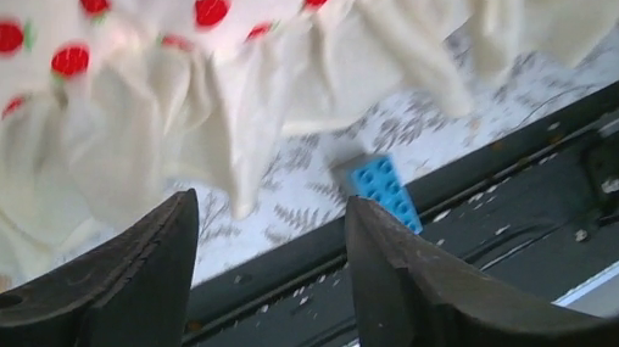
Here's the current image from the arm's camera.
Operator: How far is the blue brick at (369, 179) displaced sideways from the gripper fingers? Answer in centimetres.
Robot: 6.5 cm right
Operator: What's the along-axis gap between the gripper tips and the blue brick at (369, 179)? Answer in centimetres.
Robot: 13.8 cm
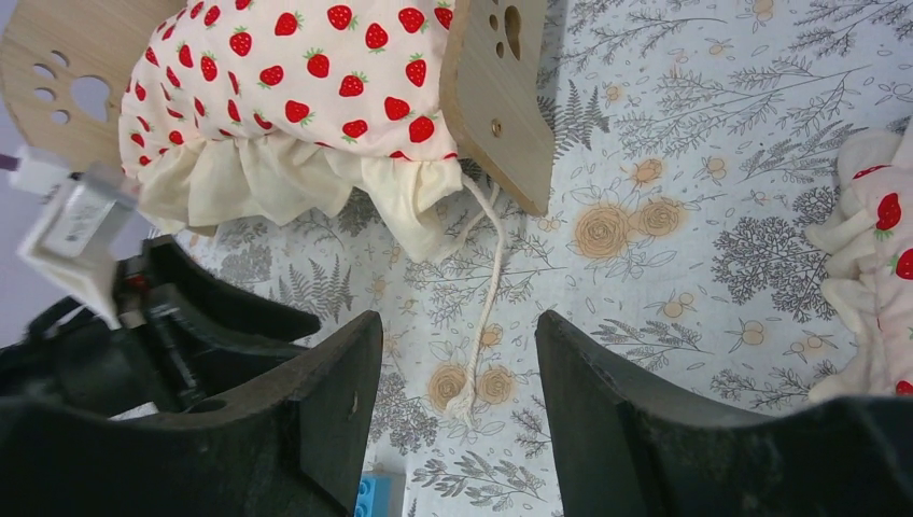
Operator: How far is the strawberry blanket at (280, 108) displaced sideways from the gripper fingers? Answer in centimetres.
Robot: 12.1 cm left
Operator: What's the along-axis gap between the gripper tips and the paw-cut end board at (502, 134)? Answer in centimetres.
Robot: 18.3 cm
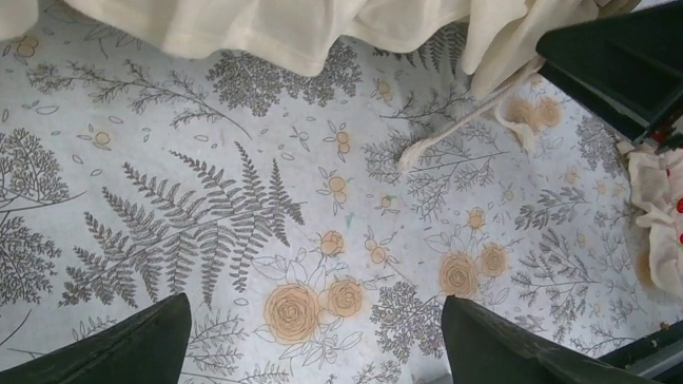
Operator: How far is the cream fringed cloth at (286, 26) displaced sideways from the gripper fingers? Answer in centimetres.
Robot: 1.5 cm left
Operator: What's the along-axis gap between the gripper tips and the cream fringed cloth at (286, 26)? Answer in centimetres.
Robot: 13.1 cm
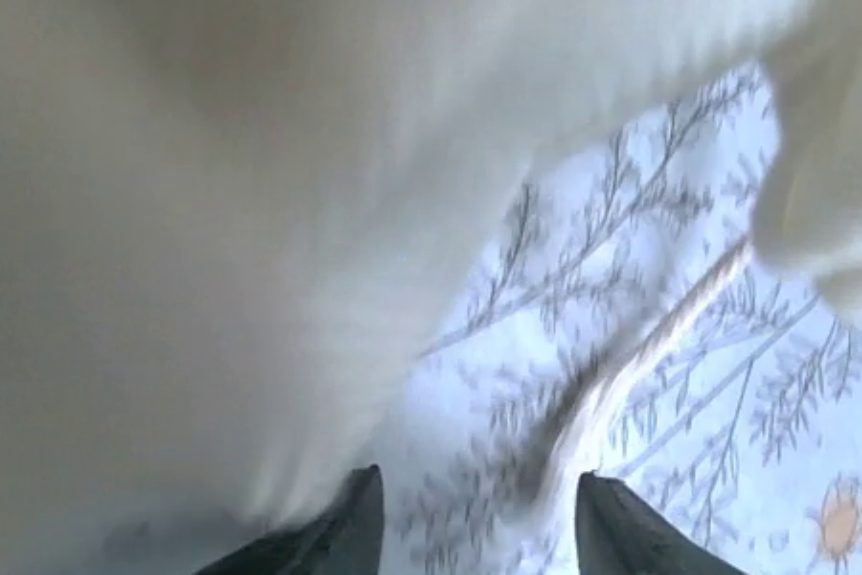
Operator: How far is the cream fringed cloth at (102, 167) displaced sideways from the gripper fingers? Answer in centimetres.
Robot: 5.9 cm left
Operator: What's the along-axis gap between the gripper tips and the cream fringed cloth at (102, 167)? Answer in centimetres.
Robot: 3.0 cm
